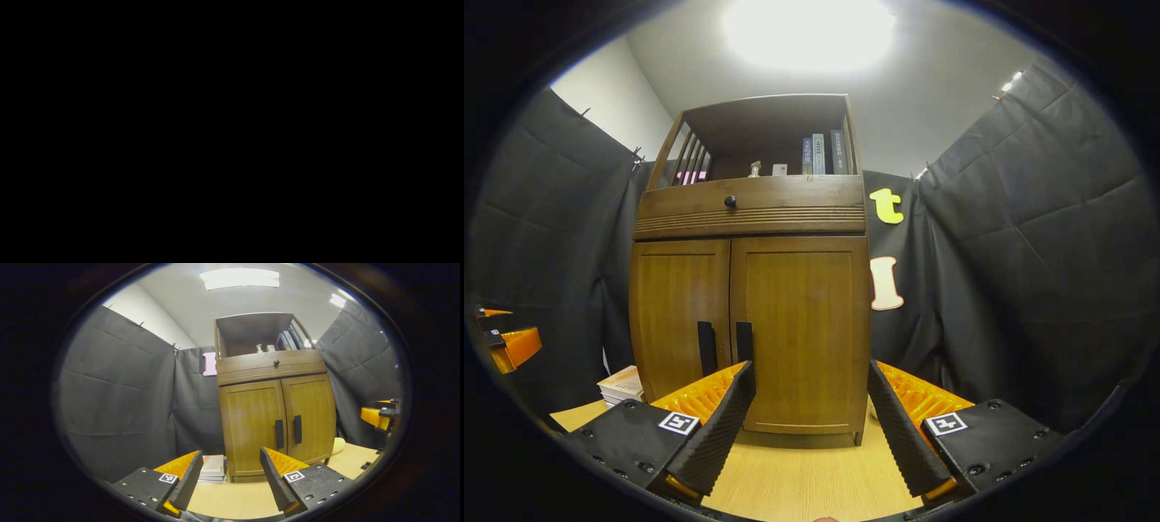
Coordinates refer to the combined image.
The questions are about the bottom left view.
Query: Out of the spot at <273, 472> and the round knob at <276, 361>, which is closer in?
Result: That would be the spot at <273, 472>.
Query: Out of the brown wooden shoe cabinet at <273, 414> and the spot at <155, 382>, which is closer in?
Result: That would be the brown wooden shoe cabinet at <273, 414>.
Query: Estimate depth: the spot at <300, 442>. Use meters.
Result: 0.462 m.
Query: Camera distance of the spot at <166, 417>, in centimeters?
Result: Roughly 108.9 cm from the viewpoint.
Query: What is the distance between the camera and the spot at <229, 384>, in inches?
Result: I'd estimate 23.1 in.
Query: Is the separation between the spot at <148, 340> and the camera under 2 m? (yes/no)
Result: Yes
